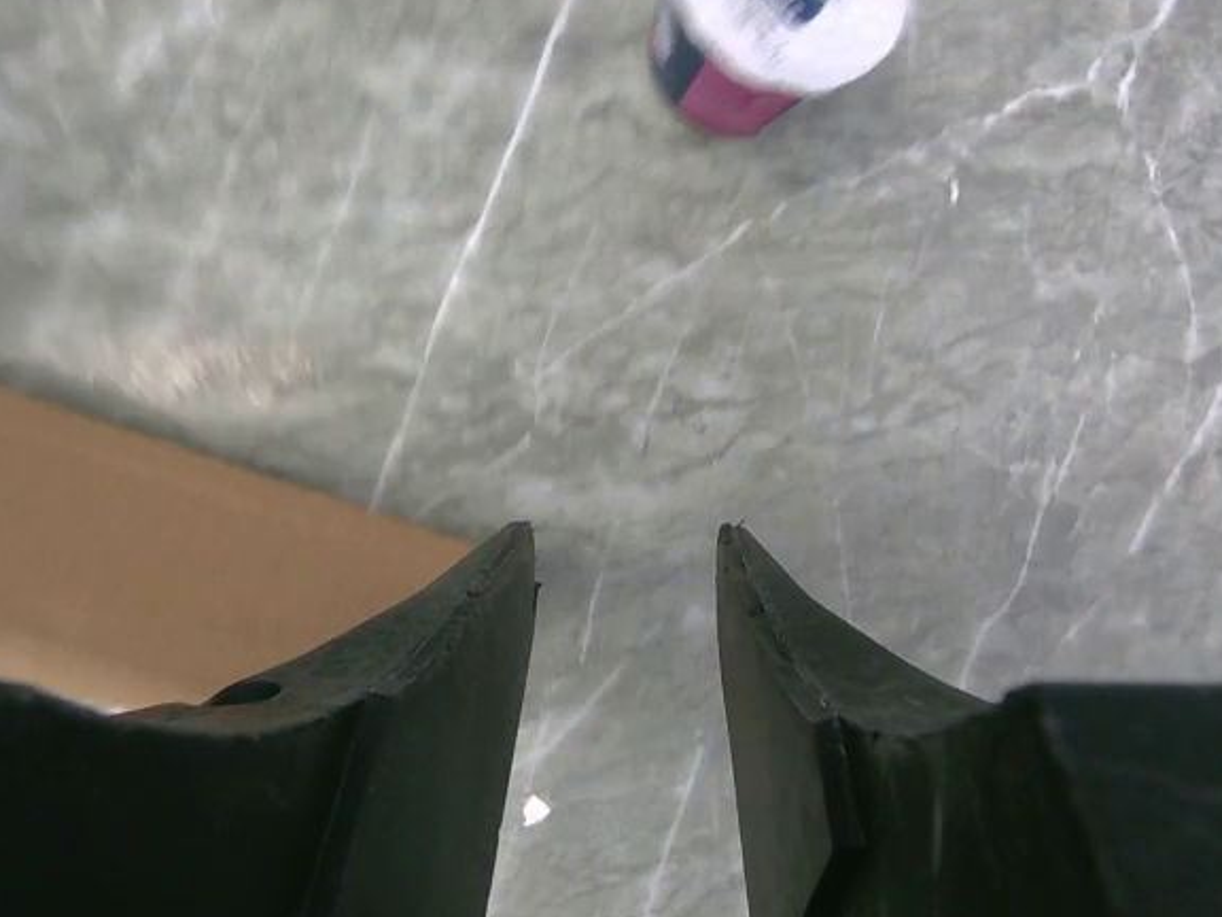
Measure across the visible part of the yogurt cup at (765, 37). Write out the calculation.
Physical span ≈ 7.5 cm
Edge pixels: (650, 37), (898, 37)
Apparent span = 898 − 650 = 248 px
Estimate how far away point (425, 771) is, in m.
0.083
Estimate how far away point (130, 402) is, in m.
0.246
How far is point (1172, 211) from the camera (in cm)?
33.4
